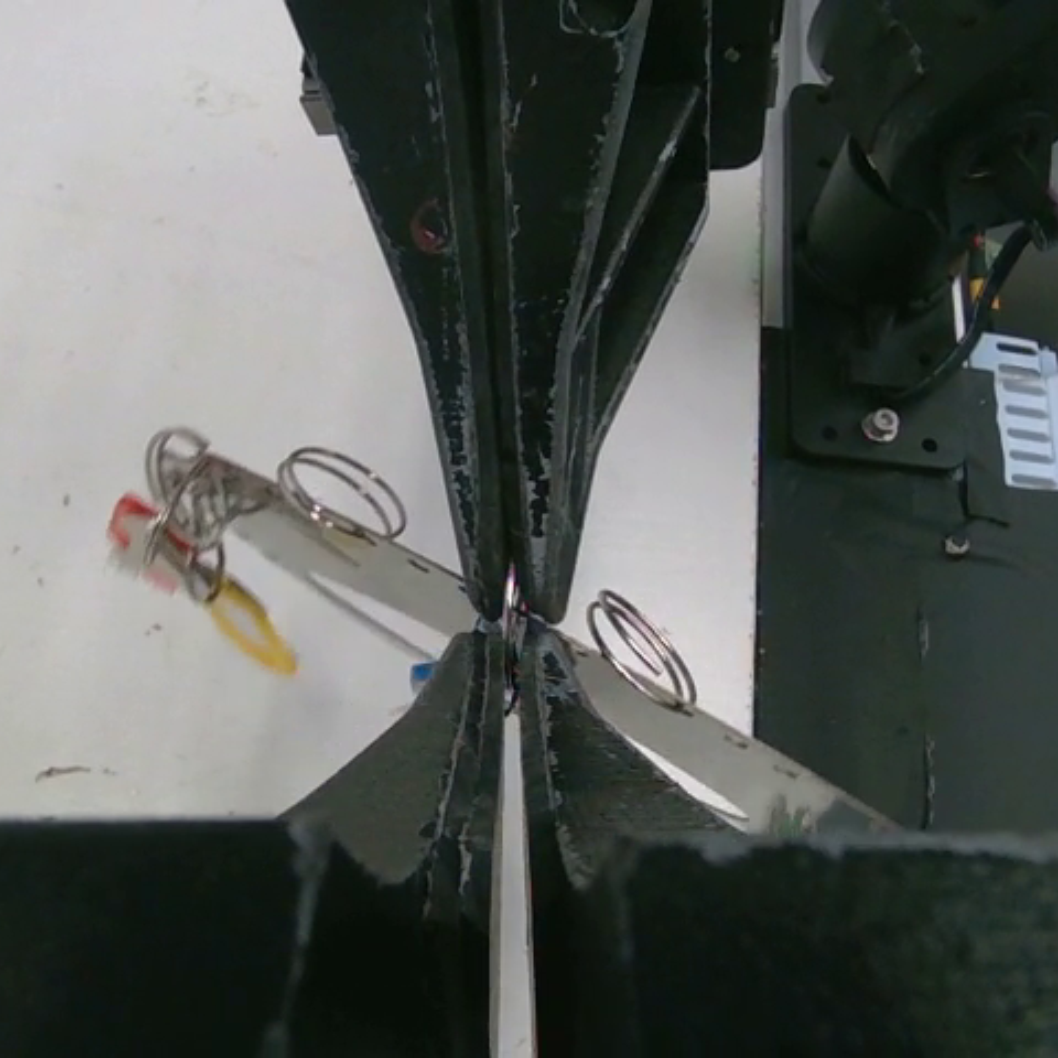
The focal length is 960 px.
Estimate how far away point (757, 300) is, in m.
0.41
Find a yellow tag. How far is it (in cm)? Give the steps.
Location: (261, 644)
Endpoints: (219, 594), (293, 669)
Span in pixels = sqrt((293 - 219)**2 + (669 - 594)**2) = 105 px
Physical span ~ 3.9 cm
Depth = focal length * physical span / span in pixels = 960 * 3.9 / 105 = 35.7 cm
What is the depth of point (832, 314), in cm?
39.6
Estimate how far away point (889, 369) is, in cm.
38.1
